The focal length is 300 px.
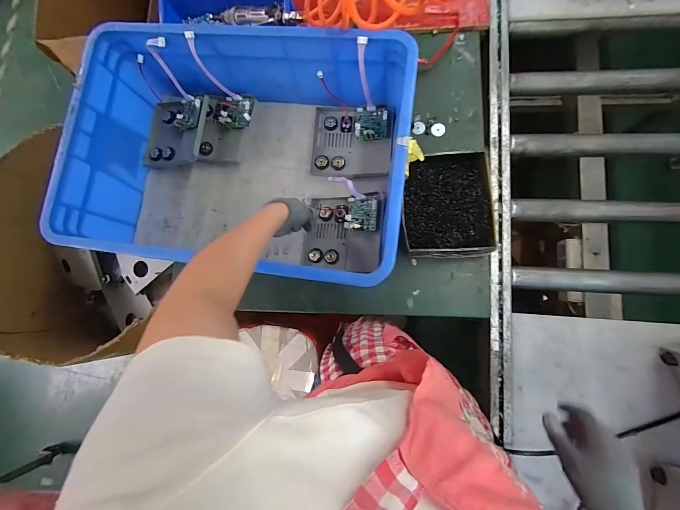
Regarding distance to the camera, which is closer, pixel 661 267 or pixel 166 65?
pixel 166 65

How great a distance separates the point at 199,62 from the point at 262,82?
12.3 cm

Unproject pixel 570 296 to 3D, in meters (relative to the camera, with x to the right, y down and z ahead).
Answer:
(0.631, 0.113, 0.831)

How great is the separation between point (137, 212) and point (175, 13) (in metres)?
0.491

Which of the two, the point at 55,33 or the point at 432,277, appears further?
the point at 55,33

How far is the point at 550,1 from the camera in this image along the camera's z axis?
0.719 meters

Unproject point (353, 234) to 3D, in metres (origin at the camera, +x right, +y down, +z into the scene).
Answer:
(0.026, -0.042, 0.612)

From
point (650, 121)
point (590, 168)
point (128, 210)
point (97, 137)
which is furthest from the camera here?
point (650, 121)

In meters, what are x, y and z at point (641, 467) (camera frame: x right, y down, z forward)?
(0.560, 0.393, 0.564)

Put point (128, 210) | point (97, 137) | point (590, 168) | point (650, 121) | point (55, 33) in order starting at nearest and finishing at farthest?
point (97, 137) < point (128, 210) < point (590, 168) < point (650, 121) < point (55, 33)

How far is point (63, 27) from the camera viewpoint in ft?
4.337

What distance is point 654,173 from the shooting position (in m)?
1.328

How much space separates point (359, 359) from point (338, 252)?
0.234 metres

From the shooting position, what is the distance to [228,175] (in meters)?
0.700

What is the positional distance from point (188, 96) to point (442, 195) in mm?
590

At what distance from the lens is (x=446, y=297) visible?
0.638 m

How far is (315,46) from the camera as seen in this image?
1.757 ft

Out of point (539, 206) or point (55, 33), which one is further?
point (55, 33)

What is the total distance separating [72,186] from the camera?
1.837 feet

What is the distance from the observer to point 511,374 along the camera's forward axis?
605 mm

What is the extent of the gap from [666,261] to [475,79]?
53.13 inches

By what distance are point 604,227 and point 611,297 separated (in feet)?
0.616

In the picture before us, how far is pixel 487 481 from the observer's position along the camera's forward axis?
0.716 feet
